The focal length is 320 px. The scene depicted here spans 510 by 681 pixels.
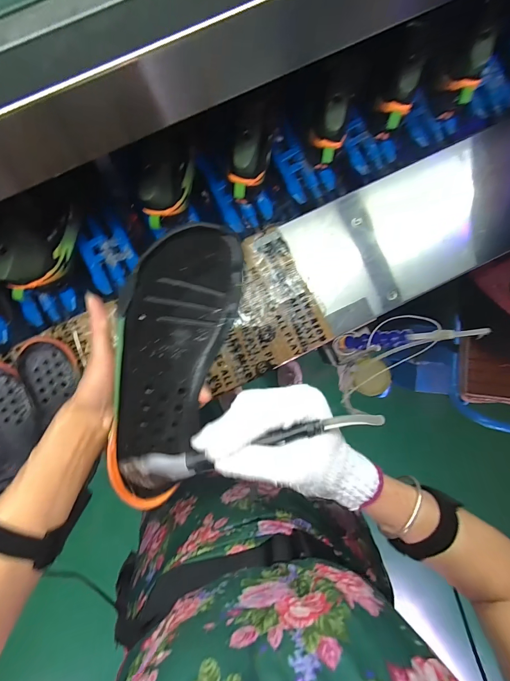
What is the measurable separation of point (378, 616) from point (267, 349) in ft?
1.409

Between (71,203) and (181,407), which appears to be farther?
(71,203)

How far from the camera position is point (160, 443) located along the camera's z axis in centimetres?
33.0

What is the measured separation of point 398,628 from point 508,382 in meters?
1.063

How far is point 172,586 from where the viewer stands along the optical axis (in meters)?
0.319

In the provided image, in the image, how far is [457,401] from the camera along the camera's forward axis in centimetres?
94.7

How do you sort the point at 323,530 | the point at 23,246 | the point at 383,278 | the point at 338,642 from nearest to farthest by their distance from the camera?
the point at 338,642, the point at 323,530, the point at 23,246, the point at 383,278

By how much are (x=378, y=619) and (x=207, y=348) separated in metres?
0.241

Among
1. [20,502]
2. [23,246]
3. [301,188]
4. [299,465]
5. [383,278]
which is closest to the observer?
[299,465]

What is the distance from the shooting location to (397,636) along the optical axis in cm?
20.0

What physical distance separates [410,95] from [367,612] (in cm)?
70.4

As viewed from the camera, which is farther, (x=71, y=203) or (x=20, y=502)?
(x=71, y=203)

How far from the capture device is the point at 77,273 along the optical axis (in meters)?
0.613

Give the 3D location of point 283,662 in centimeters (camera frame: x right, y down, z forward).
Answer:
(1.6, 18.2, 18.2)

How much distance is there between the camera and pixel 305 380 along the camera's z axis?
144.8 cm

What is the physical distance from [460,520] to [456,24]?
2.362 ft

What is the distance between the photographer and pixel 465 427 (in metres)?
1.526

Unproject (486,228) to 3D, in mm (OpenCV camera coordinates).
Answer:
(602, -292, 835)

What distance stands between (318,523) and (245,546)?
92 millimetres

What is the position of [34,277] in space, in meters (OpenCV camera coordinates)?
(-0.362, -0.103, 0.529)

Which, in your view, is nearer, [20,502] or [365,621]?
[365,621]

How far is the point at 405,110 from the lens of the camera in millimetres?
552

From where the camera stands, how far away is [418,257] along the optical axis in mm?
1049
